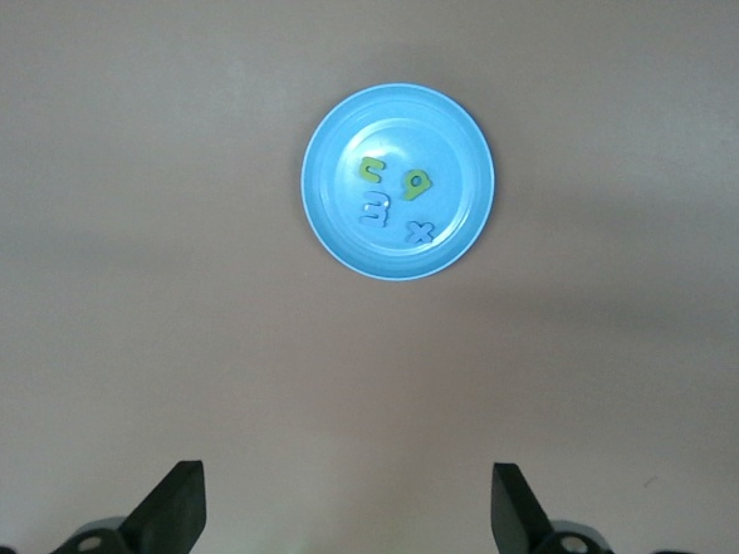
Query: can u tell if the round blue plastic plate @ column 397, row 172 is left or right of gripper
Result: right
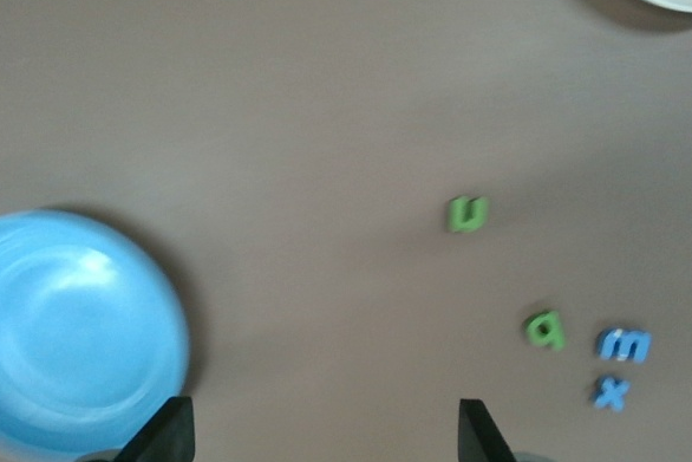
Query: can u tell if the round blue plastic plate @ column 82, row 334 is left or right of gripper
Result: left
